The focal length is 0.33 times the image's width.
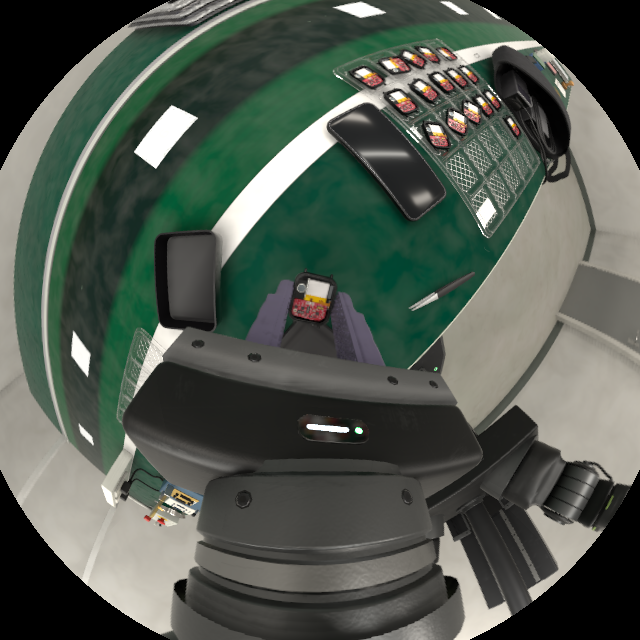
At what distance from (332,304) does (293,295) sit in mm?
34

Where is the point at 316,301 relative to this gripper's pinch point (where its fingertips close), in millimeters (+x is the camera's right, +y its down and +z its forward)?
(3, 3, -5)

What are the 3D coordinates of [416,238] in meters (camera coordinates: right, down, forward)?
(0.119, -0.100, 0.230)

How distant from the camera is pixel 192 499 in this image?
1.110 feet

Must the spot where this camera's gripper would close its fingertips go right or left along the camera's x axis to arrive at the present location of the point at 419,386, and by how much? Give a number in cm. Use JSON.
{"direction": "right", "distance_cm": 4.5}

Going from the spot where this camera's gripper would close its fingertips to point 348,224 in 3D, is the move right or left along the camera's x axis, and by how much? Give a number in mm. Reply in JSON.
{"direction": "right", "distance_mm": 38}

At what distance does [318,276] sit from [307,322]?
4.1cm

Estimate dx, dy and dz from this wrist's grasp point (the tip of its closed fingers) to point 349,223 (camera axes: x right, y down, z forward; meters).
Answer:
(0.039, -0.090, 0.037)

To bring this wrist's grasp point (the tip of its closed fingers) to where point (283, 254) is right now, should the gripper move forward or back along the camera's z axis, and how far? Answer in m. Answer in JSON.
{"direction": "forward", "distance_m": 0.043}

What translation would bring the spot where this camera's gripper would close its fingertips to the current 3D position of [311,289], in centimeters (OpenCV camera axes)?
(-0.1, -0.7, -0.8)

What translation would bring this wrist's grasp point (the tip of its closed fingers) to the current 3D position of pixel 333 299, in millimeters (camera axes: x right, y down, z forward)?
(18, 1, -6)

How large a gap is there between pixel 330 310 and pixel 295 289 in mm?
35

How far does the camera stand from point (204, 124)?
0.160 metres

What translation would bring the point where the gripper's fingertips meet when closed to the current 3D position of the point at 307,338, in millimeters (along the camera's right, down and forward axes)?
(-9, 41, 70)

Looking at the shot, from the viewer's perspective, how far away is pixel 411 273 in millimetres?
245

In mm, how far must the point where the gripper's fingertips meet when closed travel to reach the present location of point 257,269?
89

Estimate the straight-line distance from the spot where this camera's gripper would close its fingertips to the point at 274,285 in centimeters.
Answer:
7.4

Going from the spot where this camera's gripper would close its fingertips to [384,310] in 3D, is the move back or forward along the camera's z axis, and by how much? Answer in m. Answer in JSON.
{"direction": "forward", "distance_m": 0.073}

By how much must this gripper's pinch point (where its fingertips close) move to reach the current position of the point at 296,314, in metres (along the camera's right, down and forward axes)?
(-0.014, 0.014, -0.001)

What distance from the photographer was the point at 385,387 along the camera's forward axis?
7.0cm
